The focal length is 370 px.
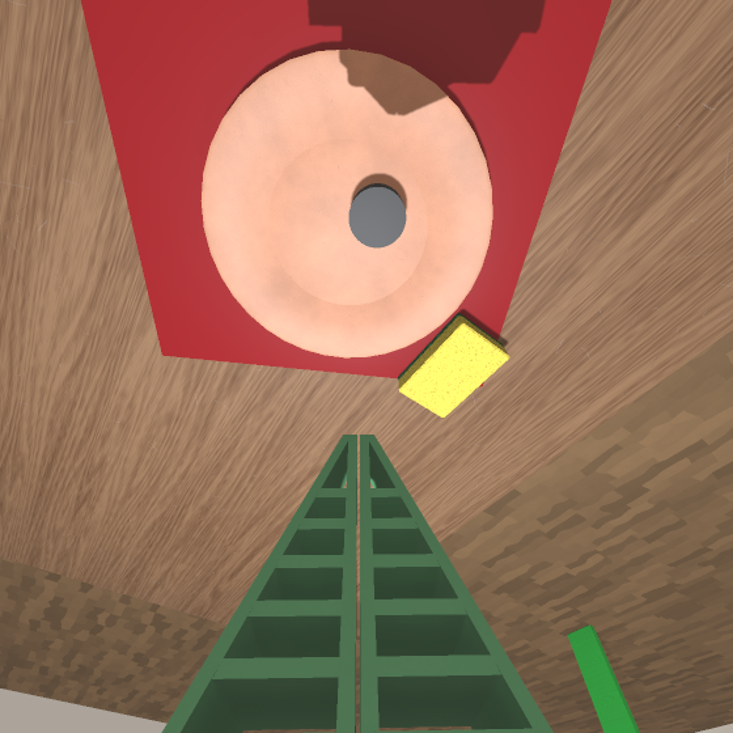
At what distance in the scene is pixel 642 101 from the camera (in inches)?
11.31

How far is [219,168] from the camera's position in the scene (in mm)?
303

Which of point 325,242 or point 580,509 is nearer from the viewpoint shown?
point 325,242

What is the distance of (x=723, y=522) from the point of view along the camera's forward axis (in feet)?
5.10

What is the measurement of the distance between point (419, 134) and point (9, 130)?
13.40 inches

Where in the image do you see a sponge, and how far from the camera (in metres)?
[452,365], 0.389 metres

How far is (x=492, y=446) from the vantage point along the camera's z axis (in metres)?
0.49

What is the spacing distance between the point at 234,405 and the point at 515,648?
8.772ft

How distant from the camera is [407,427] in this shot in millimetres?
473

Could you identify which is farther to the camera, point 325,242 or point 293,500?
point 293,500

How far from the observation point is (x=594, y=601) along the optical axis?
1.93m

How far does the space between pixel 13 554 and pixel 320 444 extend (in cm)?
63.2

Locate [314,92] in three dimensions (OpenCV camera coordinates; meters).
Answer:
(-0.039, -0.206, 0.277)

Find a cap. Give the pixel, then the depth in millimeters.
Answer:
(377, 215), 309 millimeters

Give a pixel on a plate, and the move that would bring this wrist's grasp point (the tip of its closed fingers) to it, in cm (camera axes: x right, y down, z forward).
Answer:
(309, 186), offset (-4.7, -18.2, 21.5)

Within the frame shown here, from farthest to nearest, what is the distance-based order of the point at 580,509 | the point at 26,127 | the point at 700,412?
the point at 580,509 > the point at 700,412 > the point at 26,127

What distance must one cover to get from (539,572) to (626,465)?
76.2cm

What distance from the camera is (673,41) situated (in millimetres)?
268

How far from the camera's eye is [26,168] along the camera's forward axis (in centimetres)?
32.3

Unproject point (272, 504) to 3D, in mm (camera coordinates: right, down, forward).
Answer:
(-143, 211, 564)
